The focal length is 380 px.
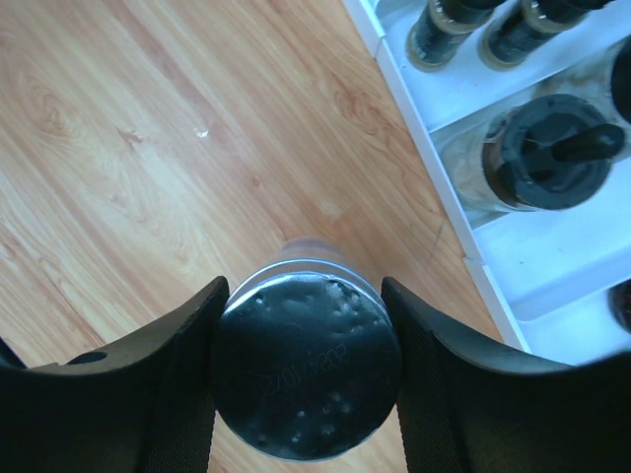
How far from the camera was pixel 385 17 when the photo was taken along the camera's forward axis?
300mm

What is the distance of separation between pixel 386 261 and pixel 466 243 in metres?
0.065

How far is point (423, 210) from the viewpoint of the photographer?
1.041 feet

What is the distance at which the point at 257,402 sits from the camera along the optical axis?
104 mm

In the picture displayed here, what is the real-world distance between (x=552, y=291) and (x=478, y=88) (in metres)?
0.176

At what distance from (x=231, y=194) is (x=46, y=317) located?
0.196 m

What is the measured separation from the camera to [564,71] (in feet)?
0.890

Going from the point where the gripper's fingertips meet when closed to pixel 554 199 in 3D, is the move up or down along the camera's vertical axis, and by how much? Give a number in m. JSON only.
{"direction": "up", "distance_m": 0.039}

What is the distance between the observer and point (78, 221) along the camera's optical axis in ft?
1.061

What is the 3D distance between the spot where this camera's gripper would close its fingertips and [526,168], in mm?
138

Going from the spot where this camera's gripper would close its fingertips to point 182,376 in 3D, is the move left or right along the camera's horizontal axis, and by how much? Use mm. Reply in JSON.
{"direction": "left", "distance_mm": 28}

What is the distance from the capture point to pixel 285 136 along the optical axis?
315 millimetres

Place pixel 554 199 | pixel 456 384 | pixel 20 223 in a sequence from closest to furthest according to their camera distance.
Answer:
pixel 456 384, pixel 554 199, pixel 20 223

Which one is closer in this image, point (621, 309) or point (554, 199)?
point (554, 199)

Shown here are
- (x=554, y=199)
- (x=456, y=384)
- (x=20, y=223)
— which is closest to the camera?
(x=456, y=384)

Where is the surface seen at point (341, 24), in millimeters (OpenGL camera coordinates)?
(25, 171, -308)

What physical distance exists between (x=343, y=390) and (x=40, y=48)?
370mm

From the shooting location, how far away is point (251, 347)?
0.340 feet

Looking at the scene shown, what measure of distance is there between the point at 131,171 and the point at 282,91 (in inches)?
5.64

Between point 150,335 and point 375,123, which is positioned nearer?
point 150,335

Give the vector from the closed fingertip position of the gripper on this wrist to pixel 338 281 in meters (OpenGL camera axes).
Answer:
(0.008, 0.008, 0.046)

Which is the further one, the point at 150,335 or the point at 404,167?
the point at 404,167

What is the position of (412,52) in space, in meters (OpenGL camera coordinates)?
(0.078, 0.140, -0.292)

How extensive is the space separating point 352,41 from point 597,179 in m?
0.205

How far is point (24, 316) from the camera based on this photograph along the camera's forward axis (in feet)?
1.084

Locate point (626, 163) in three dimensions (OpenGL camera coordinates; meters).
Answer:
(0.256, 0.058, -0.306)

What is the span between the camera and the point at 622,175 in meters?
0.307
